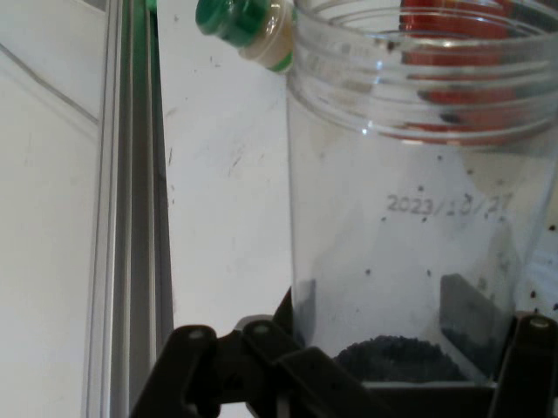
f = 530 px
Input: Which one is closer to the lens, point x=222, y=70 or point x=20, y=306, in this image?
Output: Point x=222, y=70
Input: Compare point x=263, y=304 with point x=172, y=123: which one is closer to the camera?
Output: Point x=263, y=304
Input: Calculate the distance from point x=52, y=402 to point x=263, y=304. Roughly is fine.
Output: 0.33 metres
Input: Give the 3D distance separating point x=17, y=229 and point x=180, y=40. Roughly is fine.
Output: 0.29 metres
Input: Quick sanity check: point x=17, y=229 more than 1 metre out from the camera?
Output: No
